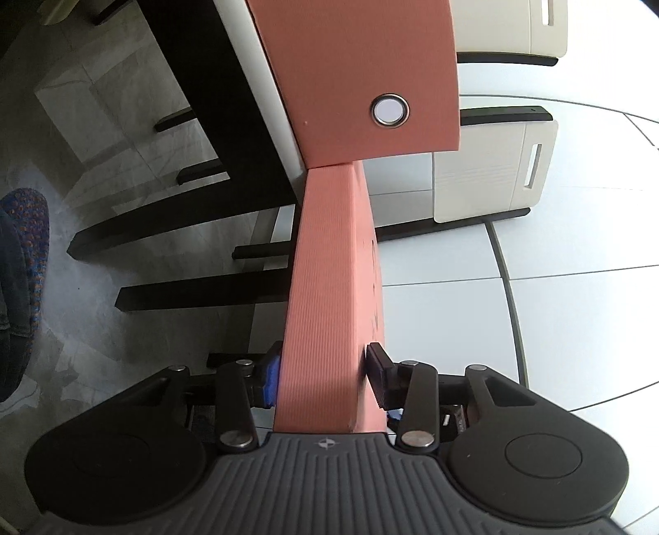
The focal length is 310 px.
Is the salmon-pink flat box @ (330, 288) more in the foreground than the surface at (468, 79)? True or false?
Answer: True.
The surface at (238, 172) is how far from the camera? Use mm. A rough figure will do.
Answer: 245 mm.
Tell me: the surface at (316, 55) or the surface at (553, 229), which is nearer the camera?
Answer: The surface at (316, 55).
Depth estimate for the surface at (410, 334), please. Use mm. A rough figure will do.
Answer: 676 mm.
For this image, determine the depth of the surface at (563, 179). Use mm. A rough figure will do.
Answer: 818 mm.
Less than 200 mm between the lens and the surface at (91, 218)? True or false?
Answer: False.
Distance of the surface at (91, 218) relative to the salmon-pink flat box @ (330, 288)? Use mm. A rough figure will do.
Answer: 522 mm.
